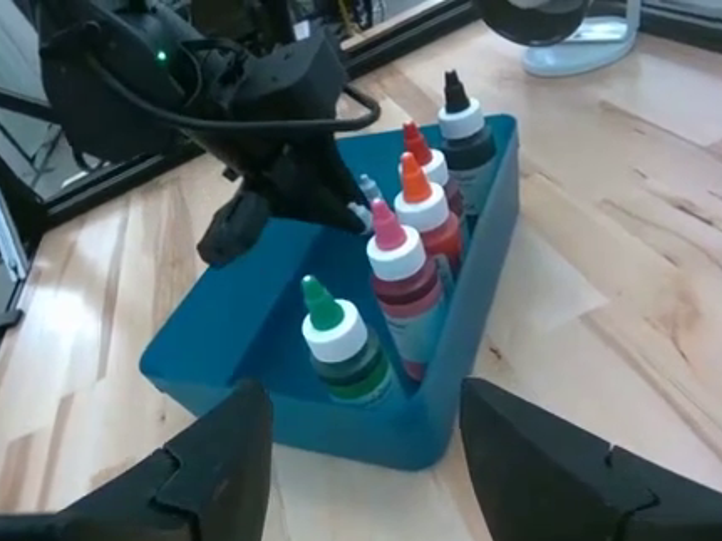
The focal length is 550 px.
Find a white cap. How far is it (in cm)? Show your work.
Pixel: (334, 344)
Edges: (308, 346), (360, 319)
Size in the image = √((360 - 308)² + (346 - 319)²) = 59 px
Actual size ≈ 2.6 cm
Depth = focal length · actual size / size in the image = 550 · 2.6 / 59 = 24.2 cm
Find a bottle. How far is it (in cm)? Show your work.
Pixel: (407, 287)
Edges: (378, 297), (436, 275)
Size in the image = √((436 - 378)² + (297 - 275)²) = 62 px
Actual size ≈ 3.1 cm
Depth = focal length · actual size / size in the image = 550 · 3.1 / 62 = 27.5 cm
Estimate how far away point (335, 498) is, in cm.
29.5
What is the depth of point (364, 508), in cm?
28.3
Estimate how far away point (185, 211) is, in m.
0.64
